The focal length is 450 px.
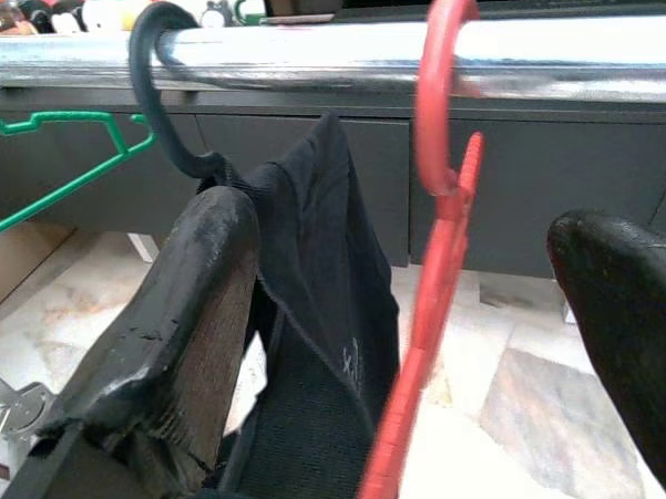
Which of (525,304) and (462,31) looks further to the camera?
(525,304)

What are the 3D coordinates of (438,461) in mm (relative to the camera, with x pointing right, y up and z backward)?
(191, -385, -807)

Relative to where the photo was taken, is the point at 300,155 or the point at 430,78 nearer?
the point at 430,78

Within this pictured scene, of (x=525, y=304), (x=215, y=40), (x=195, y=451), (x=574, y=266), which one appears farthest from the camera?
(x=525, y=304)

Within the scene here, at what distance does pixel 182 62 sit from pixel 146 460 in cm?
13.3

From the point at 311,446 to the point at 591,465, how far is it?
81.9 centimetres

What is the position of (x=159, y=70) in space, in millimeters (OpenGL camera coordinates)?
(-62, 64, -158)

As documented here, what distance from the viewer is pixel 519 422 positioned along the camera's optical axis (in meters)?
0.839

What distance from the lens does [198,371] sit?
66 mm

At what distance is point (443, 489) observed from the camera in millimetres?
774

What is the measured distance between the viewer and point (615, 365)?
0.081 m

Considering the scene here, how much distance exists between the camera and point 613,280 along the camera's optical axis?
7.8 centimetres

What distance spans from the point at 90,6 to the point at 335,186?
1.108m

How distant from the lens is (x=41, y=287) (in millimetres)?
1210

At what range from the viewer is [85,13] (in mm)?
1039

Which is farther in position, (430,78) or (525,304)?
(525,304)

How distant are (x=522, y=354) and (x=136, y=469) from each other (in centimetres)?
98.5

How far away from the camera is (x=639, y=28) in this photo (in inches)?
4.16

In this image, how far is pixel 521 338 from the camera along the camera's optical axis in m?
0.961

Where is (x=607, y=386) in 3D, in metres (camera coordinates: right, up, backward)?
(0.053, -0.026, -0.085)

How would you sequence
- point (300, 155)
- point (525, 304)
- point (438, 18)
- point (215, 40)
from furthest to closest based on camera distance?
point (525, 304)
point (300, 155)
point (215, 40)
point (438, 18)

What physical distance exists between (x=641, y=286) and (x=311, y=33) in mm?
116

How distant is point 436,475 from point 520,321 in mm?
390
